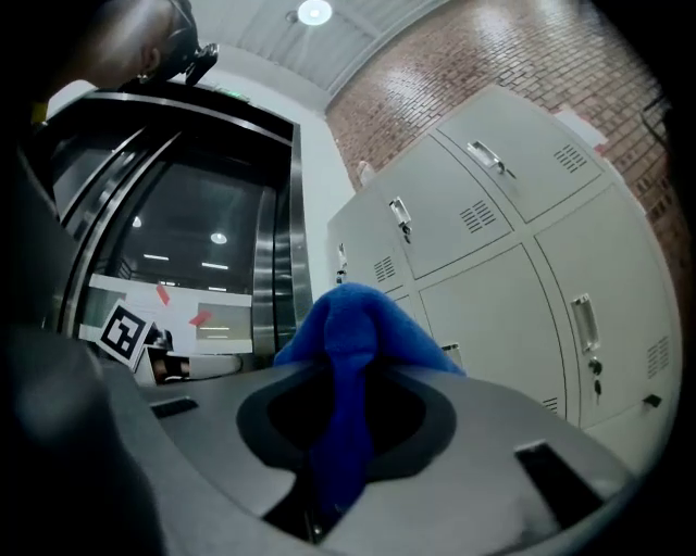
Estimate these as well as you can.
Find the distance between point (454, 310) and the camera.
32.5 cm
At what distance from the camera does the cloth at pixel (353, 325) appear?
9.2 cm
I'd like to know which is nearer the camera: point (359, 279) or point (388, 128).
point (359, 279)
